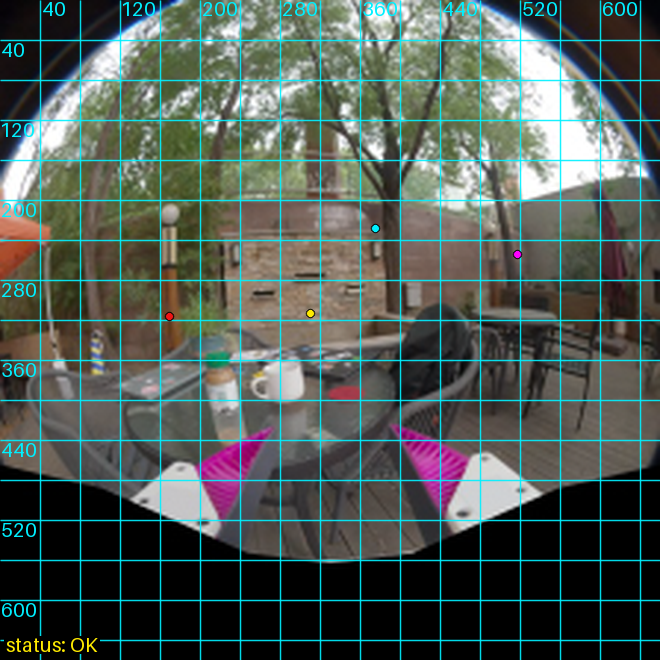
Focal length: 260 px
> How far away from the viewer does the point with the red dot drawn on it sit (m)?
2.24 m
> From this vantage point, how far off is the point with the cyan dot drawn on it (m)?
3.99 m
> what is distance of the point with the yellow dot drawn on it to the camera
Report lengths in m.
3.72 m
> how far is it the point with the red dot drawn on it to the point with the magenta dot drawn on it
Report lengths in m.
7.55 m
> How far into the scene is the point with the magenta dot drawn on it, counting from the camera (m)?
5.34 m
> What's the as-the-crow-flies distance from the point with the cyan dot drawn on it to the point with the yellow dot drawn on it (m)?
1.79 m
